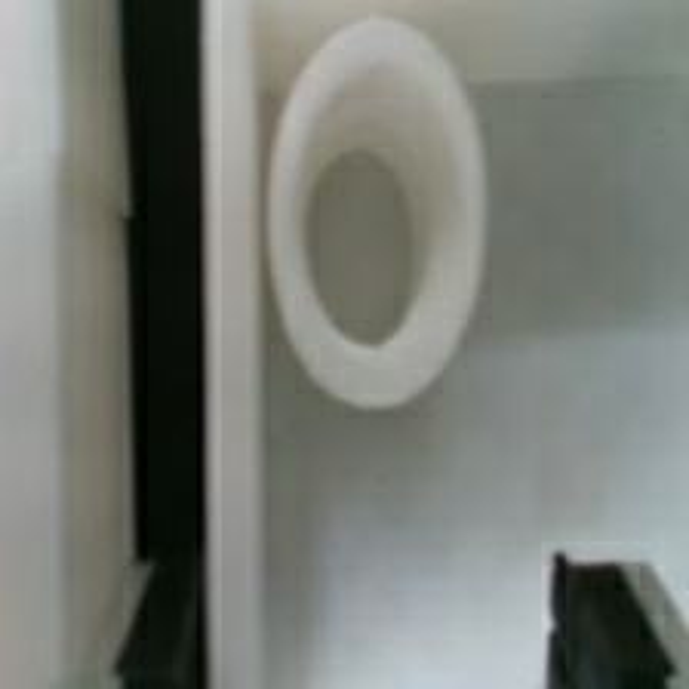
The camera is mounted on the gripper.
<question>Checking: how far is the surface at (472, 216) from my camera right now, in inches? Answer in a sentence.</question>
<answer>The range from the camera to the surface at (472, 216) is 3.0 inches.</answer>
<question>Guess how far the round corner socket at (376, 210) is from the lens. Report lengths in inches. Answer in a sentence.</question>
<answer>From the viewpoint of this photo, the round corner socket at (376, 210) is 3.9 inches away.</answer>
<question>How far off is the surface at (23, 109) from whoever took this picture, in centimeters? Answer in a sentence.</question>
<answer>The surface at (23, 109) sits 6.8 centimeters from the camera.</answer>
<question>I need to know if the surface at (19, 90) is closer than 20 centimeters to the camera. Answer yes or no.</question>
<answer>Yes</answer>
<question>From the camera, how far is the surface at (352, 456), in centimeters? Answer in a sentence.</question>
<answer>Along the camera's viewing axis, the surface at (352, 456) is 9.7 centimeters out.</answer>
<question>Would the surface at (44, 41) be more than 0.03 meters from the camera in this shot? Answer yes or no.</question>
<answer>Yes</answer>
